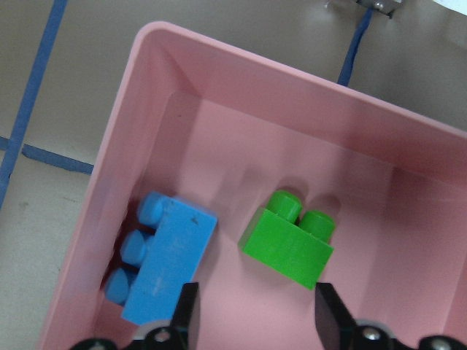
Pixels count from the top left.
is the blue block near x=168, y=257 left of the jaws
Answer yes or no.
yes
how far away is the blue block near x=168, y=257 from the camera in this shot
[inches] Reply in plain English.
The distance between the lens and the blue block near x=168, y=257 is 10.1 in.
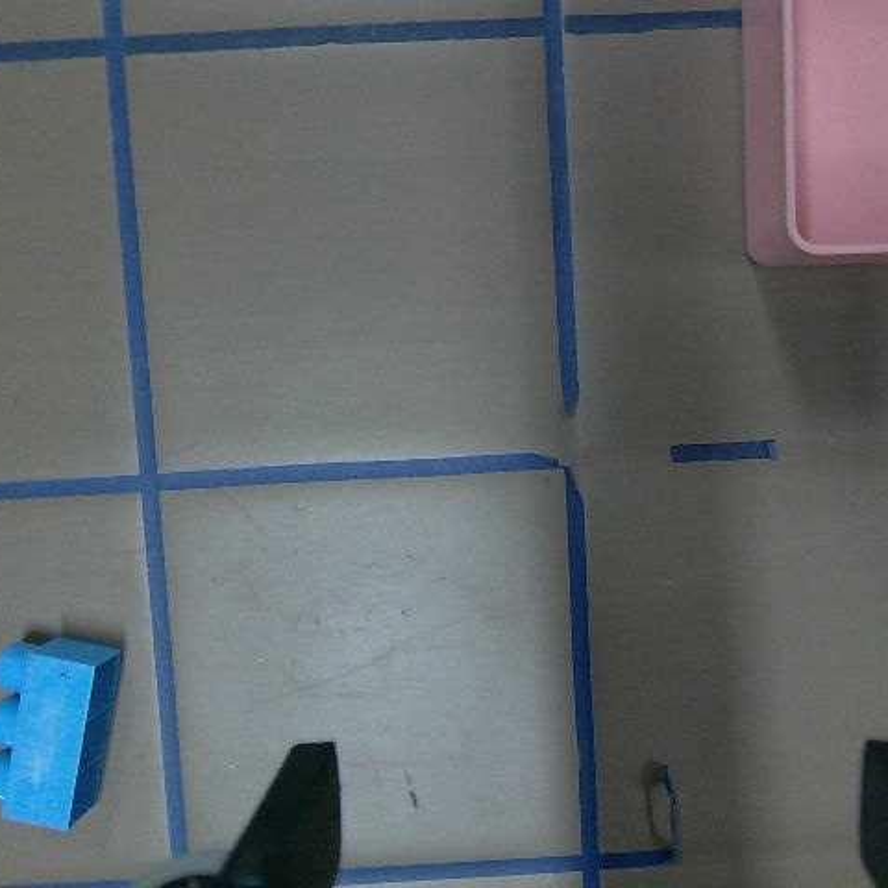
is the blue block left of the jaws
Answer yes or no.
yes
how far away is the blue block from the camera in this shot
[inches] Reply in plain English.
The distance between the lens and the blue block is 18.2 in.
